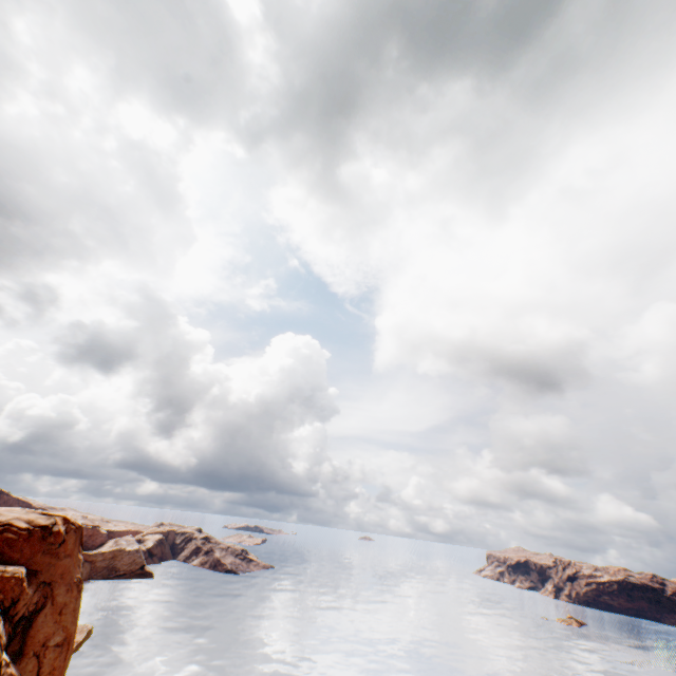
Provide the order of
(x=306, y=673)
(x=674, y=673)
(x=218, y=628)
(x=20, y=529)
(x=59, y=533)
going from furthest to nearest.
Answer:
(x=674, y=673)
(x=218, y=628)
(x=306, y=673)
(x=59, y=533)
(x=20, y=529)

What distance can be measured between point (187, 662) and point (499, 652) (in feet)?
211

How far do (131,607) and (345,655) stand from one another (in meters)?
47.4

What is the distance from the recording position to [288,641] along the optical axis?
65.4m

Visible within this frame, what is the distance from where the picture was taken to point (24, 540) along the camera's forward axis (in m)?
35.6

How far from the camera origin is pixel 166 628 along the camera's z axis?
64.4m

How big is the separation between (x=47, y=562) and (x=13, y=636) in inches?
273

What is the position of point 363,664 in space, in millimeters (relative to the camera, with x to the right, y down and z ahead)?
(4553, 57517, 59469)

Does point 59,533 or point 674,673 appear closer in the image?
point 59,533

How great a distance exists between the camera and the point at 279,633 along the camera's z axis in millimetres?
69062

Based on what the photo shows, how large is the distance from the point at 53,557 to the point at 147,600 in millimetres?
56741

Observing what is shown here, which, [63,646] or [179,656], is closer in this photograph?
[63,646]

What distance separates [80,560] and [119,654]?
22.9m

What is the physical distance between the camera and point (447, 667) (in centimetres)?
6275

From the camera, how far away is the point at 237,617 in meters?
75.2

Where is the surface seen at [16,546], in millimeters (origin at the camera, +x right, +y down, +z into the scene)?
(-33215, 21544, 34906)

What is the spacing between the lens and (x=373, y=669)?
58.3 metres

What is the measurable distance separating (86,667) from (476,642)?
77510mm

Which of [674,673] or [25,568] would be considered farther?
[674,673]

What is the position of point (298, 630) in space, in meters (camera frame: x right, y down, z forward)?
(-8.45, 62.32, 72.12)

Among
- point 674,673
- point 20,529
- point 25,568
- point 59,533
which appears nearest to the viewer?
point 25,568

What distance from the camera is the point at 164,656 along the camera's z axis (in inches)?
2119

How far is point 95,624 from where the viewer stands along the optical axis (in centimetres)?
6244
